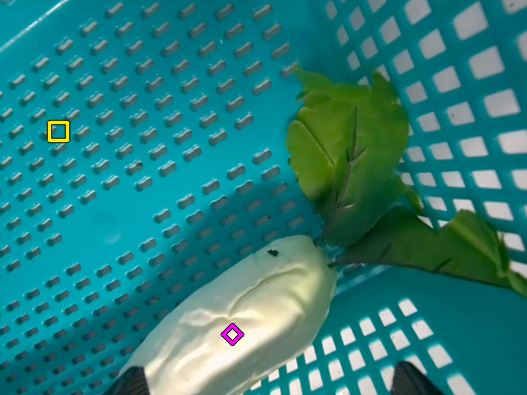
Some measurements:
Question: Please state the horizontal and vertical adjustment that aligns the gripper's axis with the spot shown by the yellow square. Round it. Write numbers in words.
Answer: left by eleven centimetres and up by five centimetres

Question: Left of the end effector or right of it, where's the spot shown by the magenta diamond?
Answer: left

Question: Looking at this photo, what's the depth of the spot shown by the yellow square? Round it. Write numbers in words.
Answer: sixteen centimetres

